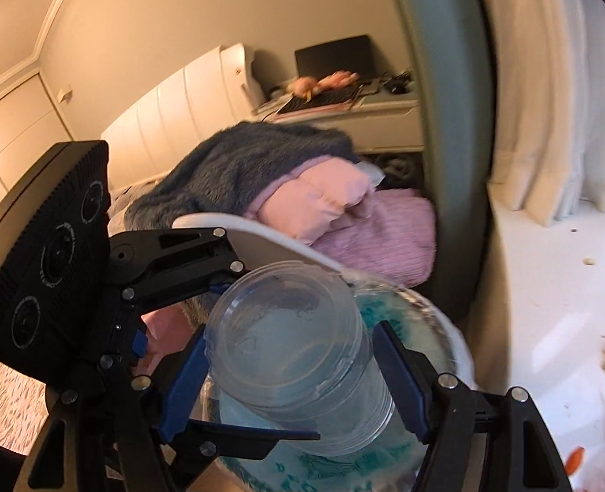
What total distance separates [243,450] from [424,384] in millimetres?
79

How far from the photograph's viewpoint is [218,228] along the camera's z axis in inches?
6.22

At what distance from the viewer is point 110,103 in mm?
1399

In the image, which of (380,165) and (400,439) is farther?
(380,165)

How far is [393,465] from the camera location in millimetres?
165

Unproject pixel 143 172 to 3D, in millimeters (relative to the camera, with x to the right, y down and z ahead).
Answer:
(-1099, -532, 1605)

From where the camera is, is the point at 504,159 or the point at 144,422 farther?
the point at 504,159

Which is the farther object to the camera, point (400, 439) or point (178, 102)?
point (178, 102)

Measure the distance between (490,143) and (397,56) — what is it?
632mm

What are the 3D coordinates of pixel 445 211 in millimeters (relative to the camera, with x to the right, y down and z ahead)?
(321, -82, 543)

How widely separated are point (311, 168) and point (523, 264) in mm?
393

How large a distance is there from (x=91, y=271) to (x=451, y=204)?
61.3 cm

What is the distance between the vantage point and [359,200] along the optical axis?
0.400 m

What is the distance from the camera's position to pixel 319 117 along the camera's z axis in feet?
2.308

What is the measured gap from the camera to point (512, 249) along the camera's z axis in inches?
13.91

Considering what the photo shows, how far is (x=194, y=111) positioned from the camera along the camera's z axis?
116.4 centimetres

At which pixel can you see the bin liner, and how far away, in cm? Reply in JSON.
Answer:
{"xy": [340, 477], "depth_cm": 21.7}

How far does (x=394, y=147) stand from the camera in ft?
2.254
